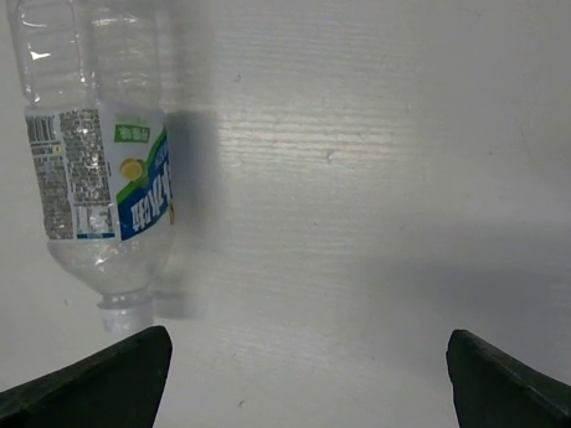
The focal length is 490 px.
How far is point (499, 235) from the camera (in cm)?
26.3
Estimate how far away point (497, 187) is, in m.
0.258
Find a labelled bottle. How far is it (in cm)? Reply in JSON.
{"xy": [83, 36], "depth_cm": 23.9}
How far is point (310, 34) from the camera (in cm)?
26.3
